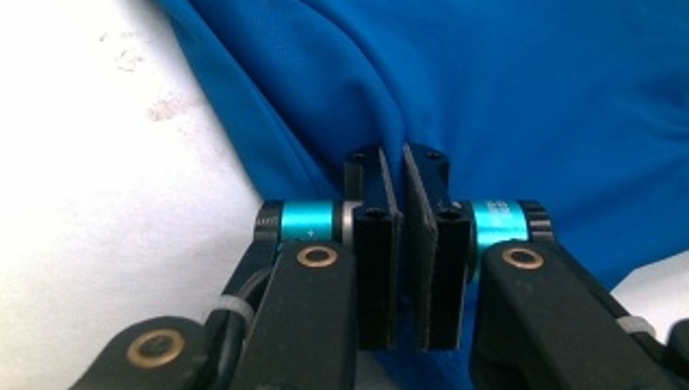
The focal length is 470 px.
Point (421, 371) vs point (111, 42): is the first one nearer the camera?
Answer: Yes.
How far from point (421, 371) is point (146, 328) in centimeters? Digits only.
Answer: 5.2
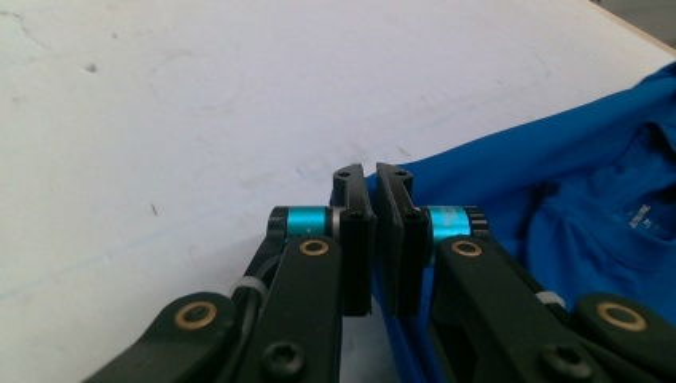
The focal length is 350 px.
Point (224, 299) vs point (42, 361): is the first one nearer the camera?
Answer: Yes.
How far from point (224, 299) is point (359, 64) in centimeters? Digits only.
Answer: 21.0
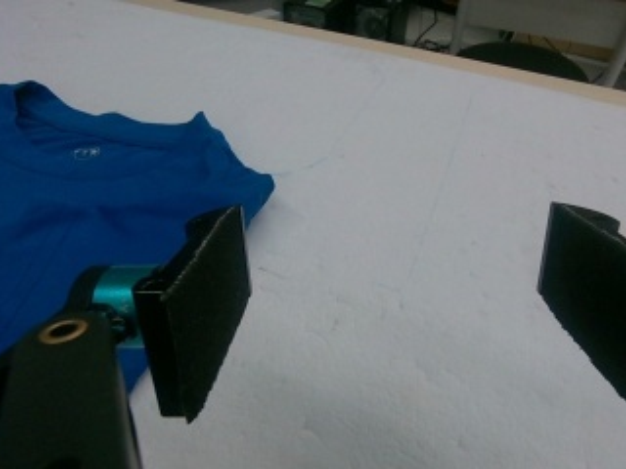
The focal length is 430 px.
Point (386, 405) vs point (274, 210): is the first one nearer the camera?
Answer: Yes.
How far from point (149, 331) is point (386, 405) in centimeters? Digits only.
Answer: 10.8
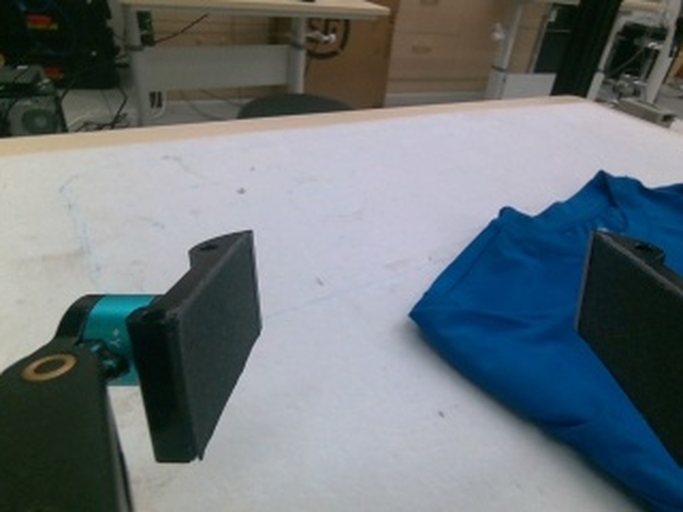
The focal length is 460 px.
Point (517, 406) vs point (50, 293): is the first one nearer the camera?
Answer: Yes.
How far from point (538, 252) is point (517, 406) in centimeters? Digits only.
Answer: 11.4
